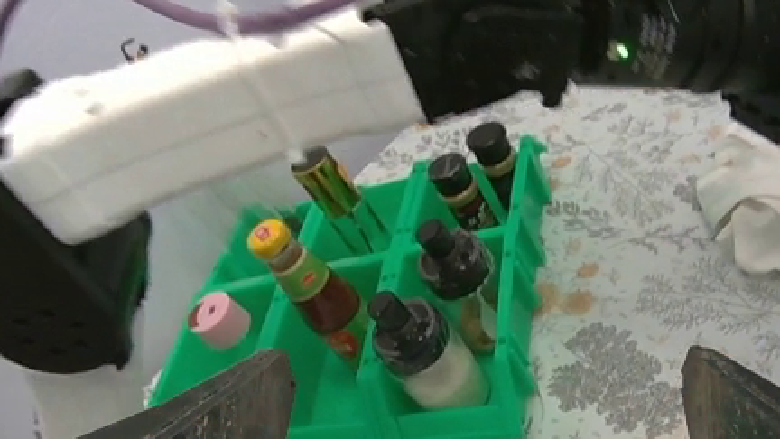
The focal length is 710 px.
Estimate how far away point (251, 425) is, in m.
0.12
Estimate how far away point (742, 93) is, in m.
0.36
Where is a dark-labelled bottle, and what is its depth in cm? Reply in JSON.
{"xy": [324, 298], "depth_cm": 59.5}
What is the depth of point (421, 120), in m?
0.32
